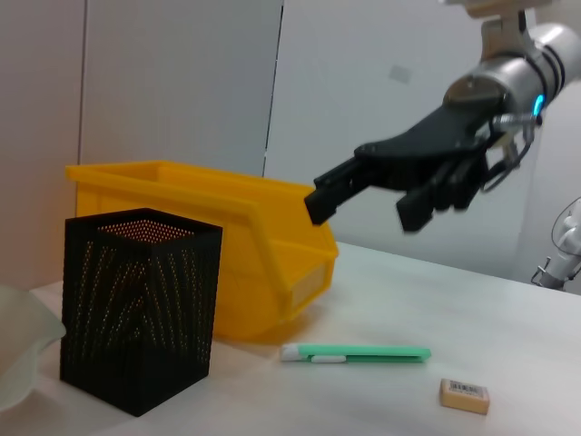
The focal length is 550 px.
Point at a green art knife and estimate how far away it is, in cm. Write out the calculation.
Position in the image: (356, 352)
Edge pixels: (280, 353), (430, 353)
Size in the image = 430 - 280 = 150 px
True size: about 12.7 cm
Distance from the camera = focal length * true size / size in the image = 550 * 12.7 / 150 = 46.6 cm
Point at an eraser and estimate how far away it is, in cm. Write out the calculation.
Position in the image: (465, 395)
Edge pixels: (461, 409), (467, 384)
Size in the image = sqrt((467 - 461)^2 + (409 - 384)^2) = 26 px
True size: about 1.9 cm
Distance from the camera = focal length * true size / size in the image = 550 * 1.9 / 26 = 40.2 cm
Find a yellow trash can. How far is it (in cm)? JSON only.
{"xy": [238, 263], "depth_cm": 43.9}
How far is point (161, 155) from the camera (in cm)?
65.8
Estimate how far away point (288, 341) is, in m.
0.47
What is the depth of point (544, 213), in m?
2.30
